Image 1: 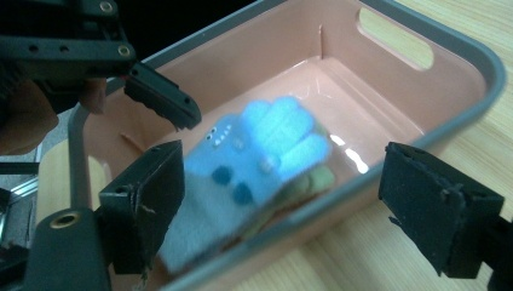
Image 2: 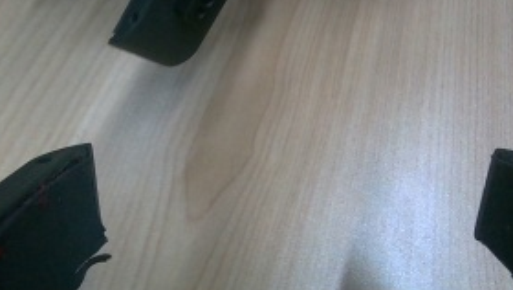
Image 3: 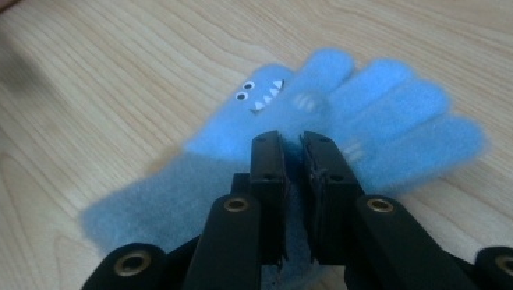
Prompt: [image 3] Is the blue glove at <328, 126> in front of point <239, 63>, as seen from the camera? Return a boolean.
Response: True

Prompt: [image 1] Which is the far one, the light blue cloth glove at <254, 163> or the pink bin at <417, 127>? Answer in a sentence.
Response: The pink bin is deeper.

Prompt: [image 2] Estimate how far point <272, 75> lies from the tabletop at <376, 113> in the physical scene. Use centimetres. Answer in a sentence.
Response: That's roughly 4.5 centimeters.

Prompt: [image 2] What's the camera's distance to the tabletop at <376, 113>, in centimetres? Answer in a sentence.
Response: The depth is 16.1 centimeters.

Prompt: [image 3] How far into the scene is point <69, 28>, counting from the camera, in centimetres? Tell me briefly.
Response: Close to 18.8 centimeters.

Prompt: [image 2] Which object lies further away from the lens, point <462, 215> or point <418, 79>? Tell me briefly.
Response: Probably point <418, 79>.

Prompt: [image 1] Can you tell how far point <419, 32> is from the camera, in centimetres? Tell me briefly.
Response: Roughly 18.6 centimeters from the viewpoint.

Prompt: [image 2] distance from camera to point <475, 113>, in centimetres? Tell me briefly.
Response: Looks like 16.4 centimeters.

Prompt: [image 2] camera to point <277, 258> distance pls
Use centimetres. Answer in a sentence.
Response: Its depth is about 13.1 centimeters.

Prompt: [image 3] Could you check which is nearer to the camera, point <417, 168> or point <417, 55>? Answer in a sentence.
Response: Pretty sure it's point <417, 168>.

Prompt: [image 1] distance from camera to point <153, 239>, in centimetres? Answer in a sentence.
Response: It's 6.4 centimeters away.

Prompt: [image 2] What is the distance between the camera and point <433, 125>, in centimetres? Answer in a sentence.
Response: The camera is 15.9 centimeters from point <433, 125>.

